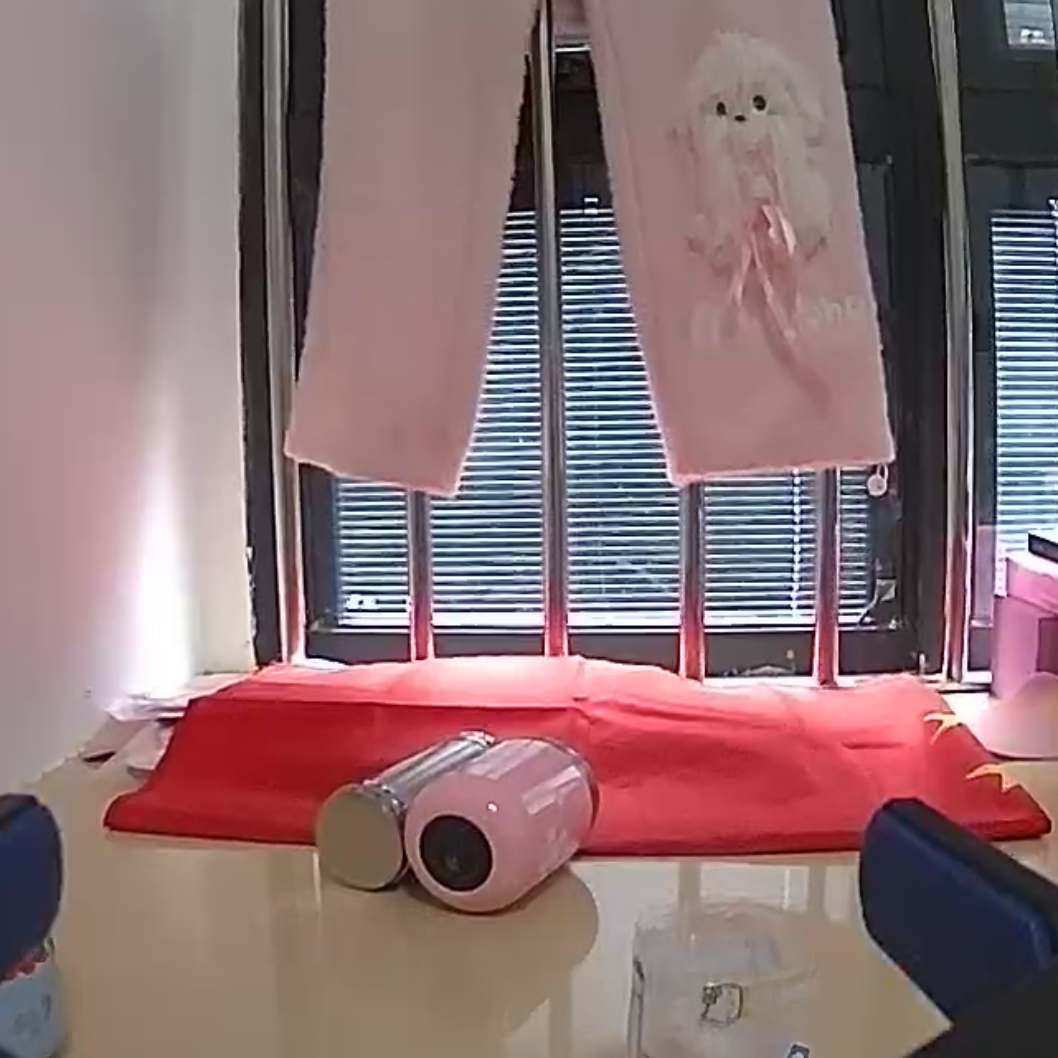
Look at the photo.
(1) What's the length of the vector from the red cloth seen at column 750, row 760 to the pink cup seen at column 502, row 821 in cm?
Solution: 29.9 cm.
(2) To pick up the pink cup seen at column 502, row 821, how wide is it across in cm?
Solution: 7.9 cm.
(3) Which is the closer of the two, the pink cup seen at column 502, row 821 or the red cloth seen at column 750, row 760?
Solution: The pink cup.
